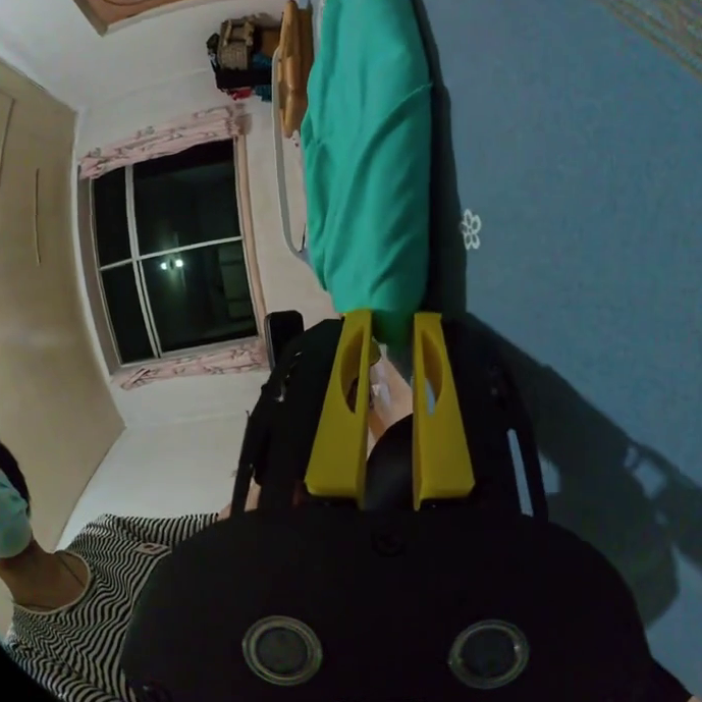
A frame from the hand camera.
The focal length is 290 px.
deeper object, the spot at (492, 86) vs the blue patterned bedspread at pixel (611, 180) = spot at (492, 86)
straight-line distance the spot at (590, 288) to the blue patterned bedspread at pixel (611, 180) (centimetres) = 5.3
depth offset the spot at (206, 237) relative to the spot at (633, 230) (centimetres) = 381.4
sensor-to-spot at (603, 148) distance (centimetres) = 7.3
more distant of the spot at (590, 288) / the spot at (298, 298) = spot at (298, 298)
depth reading for the spot at (561, 116) (centimetres) = 8.6
